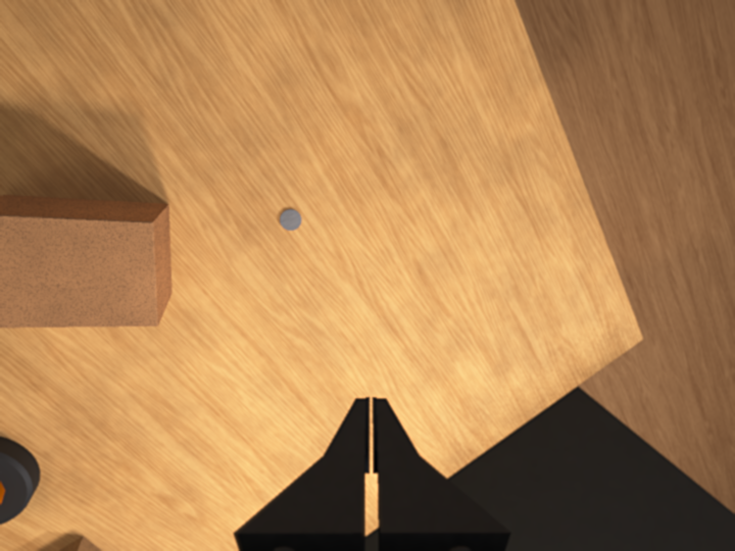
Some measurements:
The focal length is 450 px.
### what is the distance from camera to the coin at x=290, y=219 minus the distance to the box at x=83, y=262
~9.2 centimeters

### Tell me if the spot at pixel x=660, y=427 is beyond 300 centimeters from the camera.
No

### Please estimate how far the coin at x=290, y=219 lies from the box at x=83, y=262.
~15.9 centimeters

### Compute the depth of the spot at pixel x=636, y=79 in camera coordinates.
~117.7 centimeters

